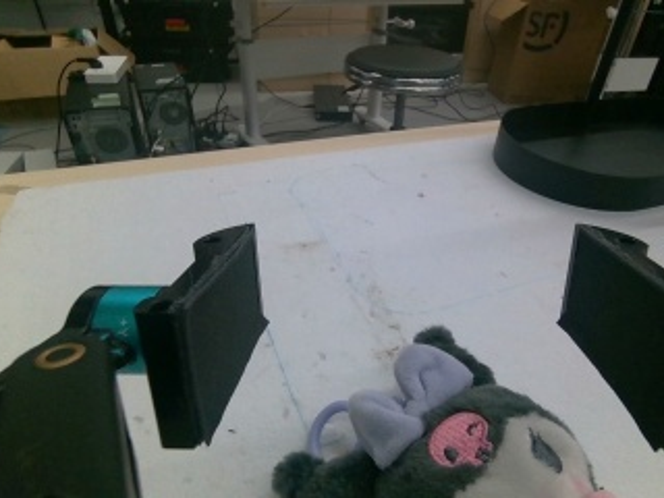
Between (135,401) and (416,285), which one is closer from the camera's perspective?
(135,401)

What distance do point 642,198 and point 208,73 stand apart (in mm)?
2540

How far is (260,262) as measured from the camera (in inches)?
10.79

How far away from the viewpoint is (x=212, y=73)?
252.0 cm

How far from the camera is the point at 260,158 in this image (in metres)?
0.40

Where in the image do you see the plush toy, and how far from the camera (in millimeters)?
(453, 440), 130 millimeters

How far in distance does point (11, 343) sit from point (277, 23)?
191.1cm

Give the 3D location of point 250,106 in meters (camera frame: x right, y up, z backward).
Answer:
(-0.306, 0.540, -1.746)

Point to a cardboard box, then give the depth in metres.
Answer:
(546,36), 2.296 metres

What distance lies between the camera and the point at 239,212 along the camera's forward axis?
12.58 inches

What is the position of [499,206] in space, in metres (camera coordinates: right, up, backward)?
(0.128, 0.032, -0.333)

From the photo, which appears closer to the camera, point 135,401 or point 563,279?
point 135,401

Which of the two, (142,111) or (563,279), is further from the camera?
(142,111)

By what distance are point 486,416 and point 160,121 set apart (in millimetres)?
1555

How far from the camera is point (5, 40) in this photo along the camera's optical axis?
6.654 ft

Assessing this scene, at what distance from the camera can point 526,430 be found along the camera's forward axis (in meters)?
0.13

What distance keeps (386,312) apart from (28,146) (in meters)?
2.03

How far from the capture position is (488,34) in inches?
99.13

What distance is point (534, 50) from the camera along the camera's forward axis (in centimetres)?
233.6
